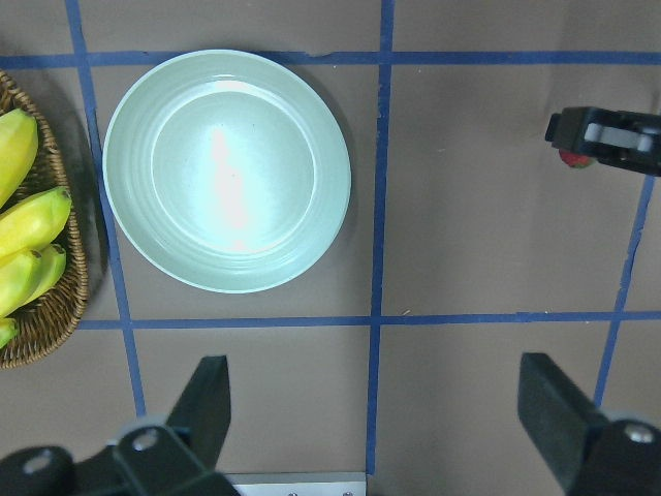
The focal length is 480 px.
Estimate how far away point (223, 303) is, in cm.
45.6
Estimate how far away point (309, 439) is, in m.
0.519
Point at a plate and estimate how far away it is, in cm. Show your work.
Position in the image: (228, 171)
Opposite edges: (103, 171), (349, 171)
Apparent size = 349 - 103 = 246 px
Physical size ≈ 19.6 cm
Depth = focal length * physical size / apparent size = 480 * 19.6 / 246 = 38.2 cm
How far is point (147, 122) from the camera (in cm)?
38.2
